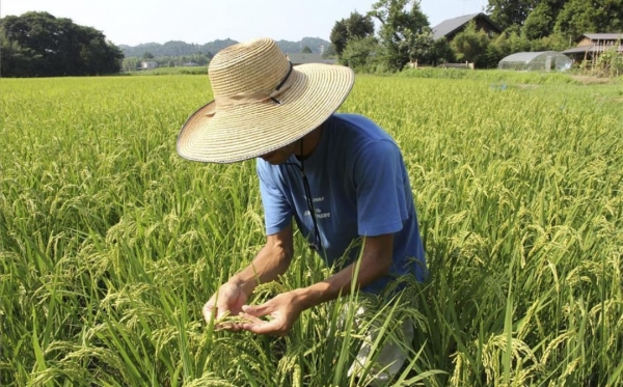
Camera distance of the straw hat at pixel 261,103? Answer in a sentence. In camera coordinates, the straw hat at pixel 261,103 has a depth of 1.34 m.
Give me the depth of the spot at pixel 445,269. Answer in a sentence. The estimated depth of the spot at pixel 445,269 from the camera is 1.66 m.
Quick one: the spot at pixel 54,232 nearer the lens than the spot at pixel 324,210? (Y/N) N
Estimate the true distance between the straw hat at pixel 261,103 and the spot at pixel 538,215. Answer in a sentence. A string stretched from the straw hat at pixel 261,103 to the spot at pixel 538,215 would measure 1.11 m.
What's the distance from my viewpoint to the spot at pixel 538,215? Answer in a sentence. In this image, the depth of the spot at pixel 538,215 is roughly 1.95 m.
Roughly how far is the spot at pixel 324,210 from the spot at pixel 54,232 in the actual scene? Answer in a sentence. The estimated distance from the spot at pixel 54,232 to the spot at pixel 324,210 is 1.01 m.
